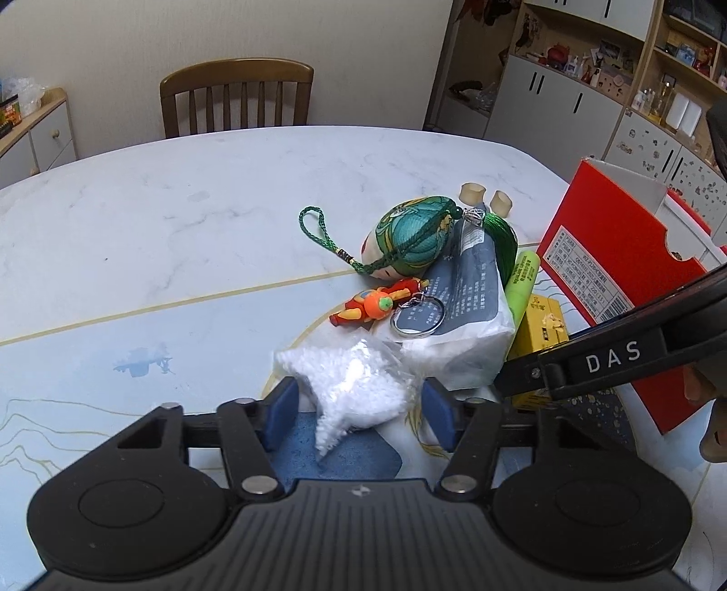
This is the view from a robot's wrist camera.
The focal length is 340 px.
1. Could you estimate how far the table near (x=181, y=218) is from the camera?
0.245 m
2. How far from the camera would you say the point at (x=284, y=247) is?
0.239 m
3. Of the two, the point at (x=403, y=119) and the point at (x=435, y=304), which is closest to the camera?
the point at (x=435, y=304)
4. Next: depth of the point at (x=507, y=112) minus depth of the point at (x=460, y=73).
-0.332 m
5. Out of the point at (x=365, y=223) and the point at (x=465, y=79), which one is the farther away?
the point at (x=465, y=79)
